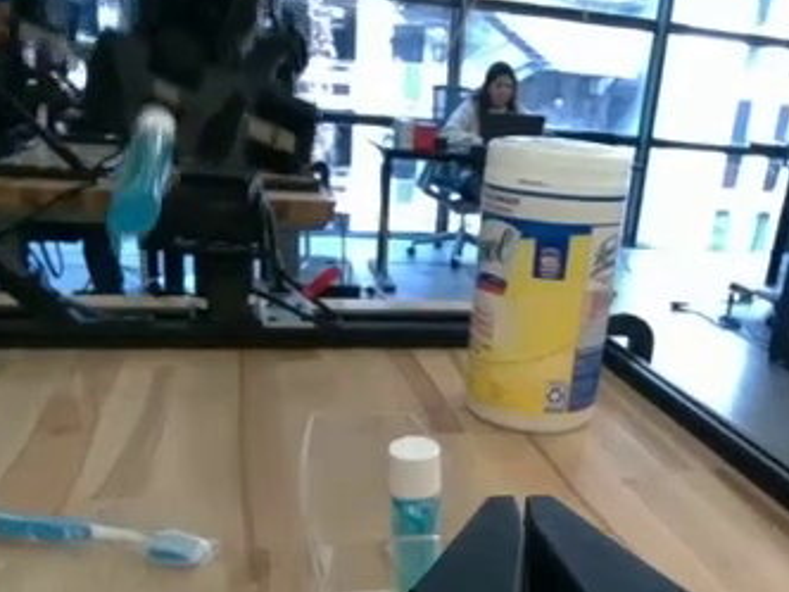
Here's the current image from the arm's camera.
Give me the range from the camera to the canister. Use centimeters. Answer in a sentence.

That's 55.4 centimetres.

Does a 5 centimetres opening suffice to grasp the canister across its width? Write 1 for yes and 0 for no.

0

Tell me how long the canister is, end to end. Use centimeters. Tell me briefly.

Approximately 21.0 centimetres.

Say the depth of the holder. Use centimeters. Tell me briefly.

About 35.1 centimetres.

